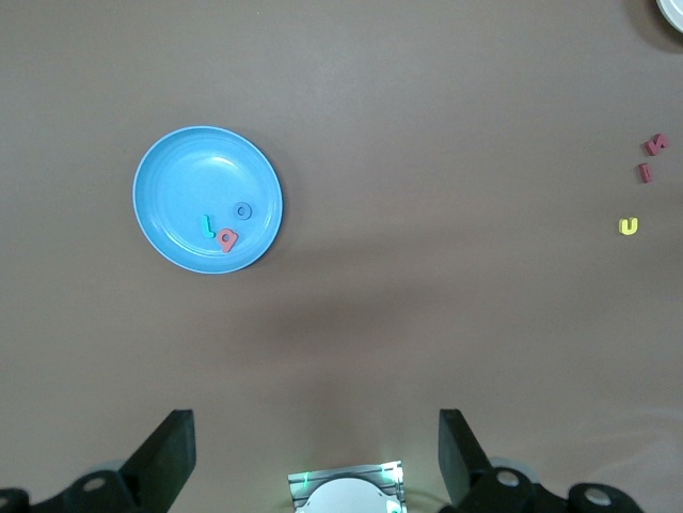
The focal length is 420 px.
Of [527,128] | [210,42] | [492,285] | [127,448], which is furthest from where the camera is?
[127,448]

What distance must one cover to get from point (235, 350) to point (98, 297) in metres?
0.213

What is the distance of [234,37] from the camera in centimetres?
52.2

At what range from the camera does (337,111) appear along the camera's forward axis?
1.807ft

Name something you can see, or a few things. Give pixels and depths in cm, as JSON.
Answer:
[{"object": "blue plate", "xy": [176, 202], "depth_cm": 56.7}]

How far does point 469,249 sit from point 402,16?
32.6cm

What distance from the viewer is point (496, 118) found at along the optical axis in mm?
561

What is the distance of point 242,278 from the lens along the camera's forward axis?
1.988 ft

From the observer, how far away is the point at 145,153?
543 millimetres

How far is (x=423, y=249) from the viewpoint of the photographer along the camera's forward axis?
60.6 cm

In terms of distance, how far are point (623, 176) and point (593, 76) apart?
149 mm

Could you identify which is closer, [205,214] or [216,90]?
[216,90]

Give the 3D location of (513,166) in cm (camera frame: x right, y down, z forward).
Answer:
(23.8, -13.4, 57.9)

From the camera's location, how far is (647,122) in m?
0.571

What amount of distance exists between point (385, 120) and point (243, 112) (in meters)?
0.189

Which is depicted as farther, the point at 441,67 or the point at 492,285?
the point at 492,285

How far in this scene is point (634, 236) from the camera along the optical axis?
2.017 ft

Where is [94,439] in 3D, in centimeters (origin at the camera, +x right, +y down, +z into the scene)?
(-40.8, 29.0, 66.8)
